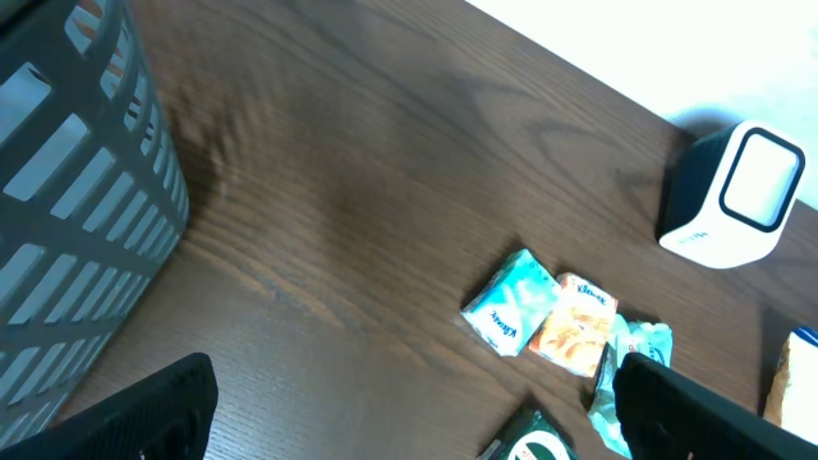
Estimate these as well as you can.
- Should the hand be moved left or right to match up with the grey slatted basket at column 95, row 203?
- Left.
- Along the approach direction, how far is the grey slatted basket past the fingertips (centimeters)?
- 8.2 centimeters.
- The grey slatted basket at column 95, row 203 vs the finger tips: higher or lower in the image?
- Higher.
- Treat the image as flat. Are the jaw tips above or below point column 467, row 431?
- Above.
